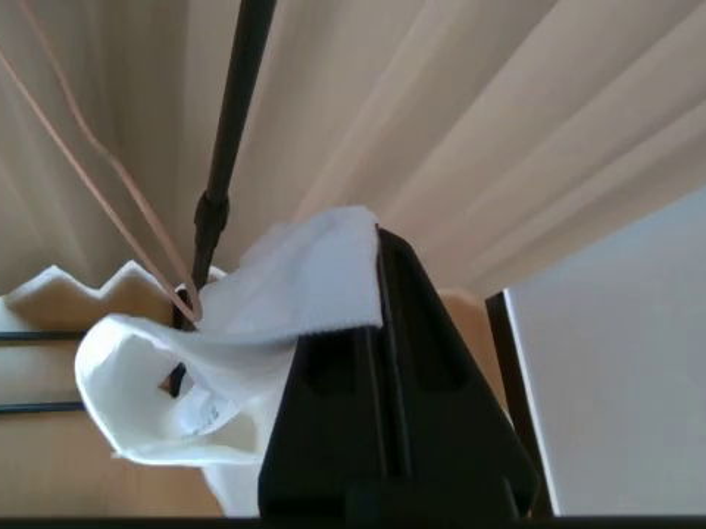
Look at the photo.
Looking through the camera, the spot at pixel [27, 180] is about 29.7 in away.
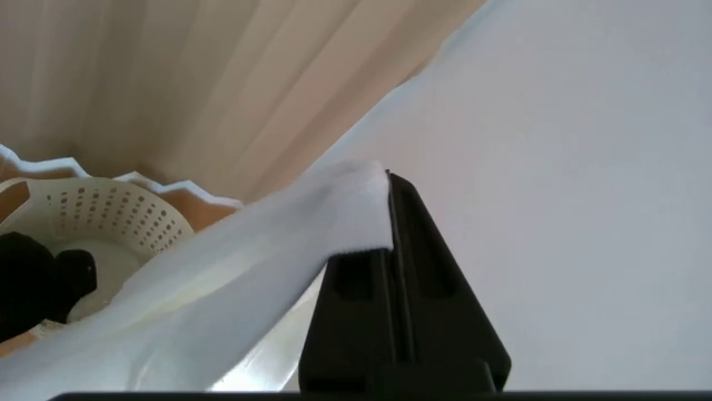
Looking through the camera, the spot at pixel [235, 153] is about 49.3 in away.
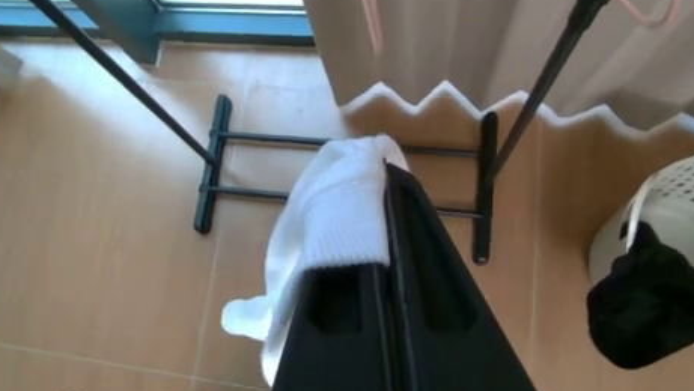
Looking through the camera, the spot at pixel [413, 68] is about 46.0 in away.
